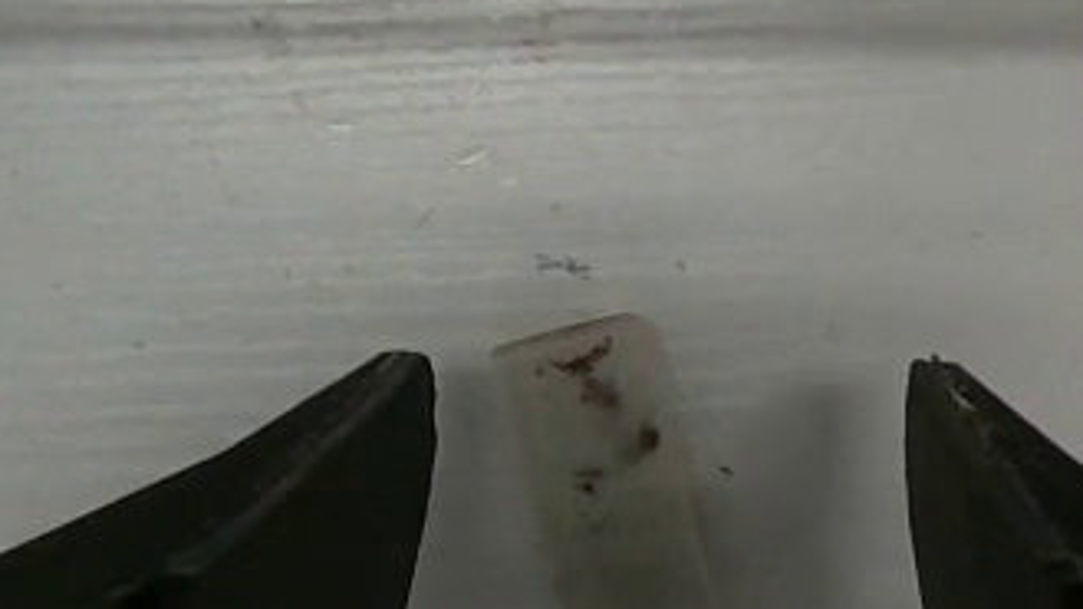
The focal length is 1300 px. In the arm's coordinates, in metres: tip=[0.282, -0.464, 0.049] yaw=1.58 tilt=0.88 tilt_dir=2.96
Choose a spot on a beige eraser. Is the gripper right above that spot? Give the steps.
Beige eraser: at (617, 515)
Spot straight below the gripper: (631, 359)
Gap right in the image ≈ -0.002 m
Gap up in the image ≈ -0.021 m
Image right, in the arm's axes = (cos(yaw), sin(yaw)) = (cos(1.58), sin(1.58)) = (-0.009, 1.000)
Image up, in the arm's axes = (-sin(yaw), cos(yaw)) = (-1.000, -0.009)
Move = gap right × image right + gap up × image up = -0.002 × (-0.009, 1.000) + (-0.021) × (-1.000, -0.009) = (0.021, -0.002) m
Goal = tip + move = (0.282, -0.464) + (0.021, -0.002) = (0.303, -0.466) m
Length of the move = √(0.021² + (-0.002)²) = 0.021 m
Lined up (within 0.02 m)? 0.021 ≥ 0.02, so no
